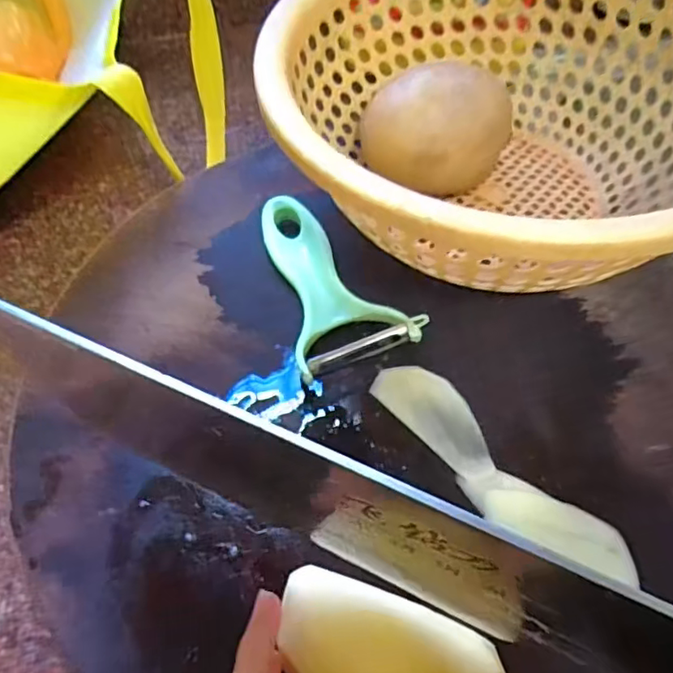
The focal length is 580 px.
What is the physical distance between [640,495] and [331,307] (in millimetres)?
161

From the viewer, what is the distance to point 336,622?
19.4cm

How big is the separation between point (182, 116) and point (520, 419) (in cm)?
36.4

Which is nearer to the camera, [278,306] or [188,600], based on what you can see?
[188,600]

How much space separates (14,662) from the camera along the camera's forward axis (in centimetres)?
25.9

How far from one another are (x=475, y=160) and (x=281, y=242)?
111mm

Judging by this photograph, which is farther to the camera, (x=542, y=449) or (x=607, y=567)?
(x=542, y=449)

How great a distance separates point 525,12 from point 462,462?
274 mm

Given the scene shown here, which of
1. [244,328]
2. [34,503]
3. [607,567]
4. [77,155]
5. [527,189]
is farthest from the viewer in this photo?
[77,155]

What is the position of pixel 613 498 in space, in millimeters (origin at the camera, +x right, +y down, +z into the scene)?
(114, 66, 238)

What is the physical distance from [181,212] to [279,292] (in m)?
0.091

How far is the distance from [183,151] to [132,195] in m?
0.054

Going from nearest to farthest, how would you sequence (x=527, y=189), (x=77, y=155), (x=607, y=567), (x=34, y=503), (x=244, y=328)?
1. (x=607, y=567)
2. (x=34, y=503)
3. (x=244, y=328)
4. (x=527, y=189)
5. (x=77, y=155)

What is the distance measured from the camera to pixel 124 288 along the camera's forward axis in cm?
31.5

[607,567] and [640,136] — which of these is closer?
[607,567]

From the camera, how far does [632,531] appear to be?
23.1cm

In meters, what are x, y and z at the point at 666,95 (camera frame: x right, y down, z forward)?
(0.181, -0.133, 0.318)

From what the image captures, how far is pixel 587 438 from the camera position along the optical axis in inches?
10.04

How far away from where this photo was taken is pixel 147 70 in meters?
0.500

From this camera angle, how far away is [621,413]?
26.0cm

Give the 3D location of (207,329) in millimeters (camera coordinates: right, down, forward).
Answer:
(-66, -4, 300)

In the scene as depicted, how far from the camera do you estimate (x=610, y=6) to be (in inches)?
12.90

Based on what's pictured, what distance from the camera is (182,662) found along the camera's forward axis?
0.219 metres
